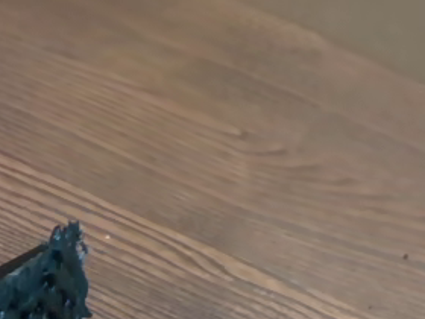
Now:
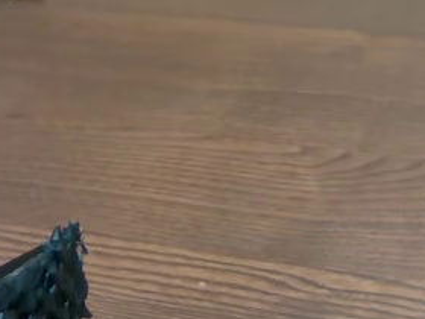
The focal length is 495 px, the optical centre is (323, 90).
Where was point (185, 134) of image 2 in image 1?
[127, 80]
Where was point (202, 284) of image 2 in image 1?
[108, 238]
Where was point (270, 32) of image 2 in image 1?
[238, 8]
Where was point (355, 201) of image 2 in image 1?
[280, 199]
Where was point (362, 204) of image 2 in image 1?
[285, 203]
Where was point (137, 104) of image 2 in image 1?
[84, 33]
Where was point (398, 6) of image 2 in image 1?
[367, 26]
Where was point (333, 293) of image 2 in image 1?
[237, 282]
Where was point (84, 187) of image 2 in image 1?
[5, 101]
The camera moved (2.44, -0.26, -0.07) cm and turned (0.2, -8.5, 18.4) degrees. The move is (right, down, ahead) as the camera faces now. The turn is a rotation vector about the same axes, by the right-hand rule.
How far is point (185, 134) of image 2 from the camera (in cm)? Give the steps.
Match in image 1: (127, 80)
Lens distortion: small
Without the rotation = (127, 80) rotated by (-0.2, 8.5, -18.4) degrees = (213, 130)
Parallax in x = 213 - 185 = 28 px
Pixels from centre = 213 - 323 = -110 px
Depth = (focal length * move right - pixels from centre * move ahead) / parallax = (495 * 2.44 - (-110) * (-0.07)) / 28 = (1207.8 - 7.7) / 28 = 1200.1 / 28 = 42.9 cm
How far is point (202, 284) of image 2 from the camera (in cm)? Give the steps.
Match in image 1: (108, 238)
Lens distortion: small
Without the rotation = (108, 238) rotated by (-0.2, 8.5, -18.4) degrees = (243, 280)
Parallax in x = 243 - 202 = 41 px
Pixels from centre = 243 - 323 = -80 px
Depth = (focal length * move right - pixels from centre * move ahead) / parallax = (495 * 2.44 - (-80) * (-0.07)) / 41 = (1207.8 - 5.6) / 41 = 1202.2 / 41 = 29.3 cm
